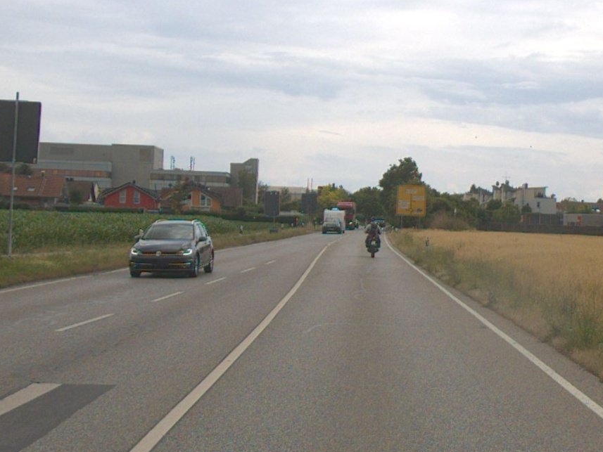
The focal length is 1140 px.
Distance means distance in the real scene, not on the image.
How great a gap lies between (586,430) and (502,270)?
21.0m

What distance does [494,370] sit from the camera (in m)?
12.5

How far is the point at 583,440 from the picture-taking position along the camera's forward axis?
836 cm

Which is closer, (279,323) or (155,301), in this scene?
(279,323)

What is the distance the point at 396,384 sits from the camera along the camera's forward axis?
1126 centimetres

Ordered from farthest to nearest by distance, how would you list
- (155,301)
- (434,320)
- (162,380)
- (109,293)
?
(109,293) > (155,301) > (434,320) > (162,380)

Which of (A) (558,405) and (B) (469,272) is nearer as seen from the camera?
(A) (558,405)

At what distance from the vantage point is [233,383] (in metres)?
11.1

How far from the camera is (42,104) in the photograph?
31.2 metres

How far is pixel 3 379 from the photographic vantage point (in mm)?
11083

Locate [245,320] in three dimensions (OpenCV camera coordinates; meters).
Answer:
(-0.89, 1.44, 18.38)

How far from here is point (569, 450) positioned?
805 centimetres

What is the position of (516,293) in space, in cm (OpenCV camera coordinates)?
(479, 144, 2503)

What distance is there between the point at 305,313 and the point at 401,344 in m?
5.27

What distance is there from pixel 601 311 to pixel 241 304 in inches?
299

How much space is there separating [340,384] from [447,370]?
5.64 feet

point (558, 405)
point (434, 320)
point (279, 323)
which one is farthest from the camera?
point (434, 320)

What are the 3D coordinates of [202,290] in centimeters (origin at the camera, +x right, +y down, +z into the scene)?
(-224, 141, 2639)

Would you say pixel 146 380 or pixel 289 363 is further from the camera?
pixel 289 363

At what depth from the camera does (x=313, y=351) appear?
1411 cm

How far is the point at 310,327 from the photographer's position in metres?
17.3

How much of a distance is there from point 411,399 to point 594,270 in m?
14.7

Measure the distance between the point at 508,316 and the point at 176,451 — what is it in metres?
13.2
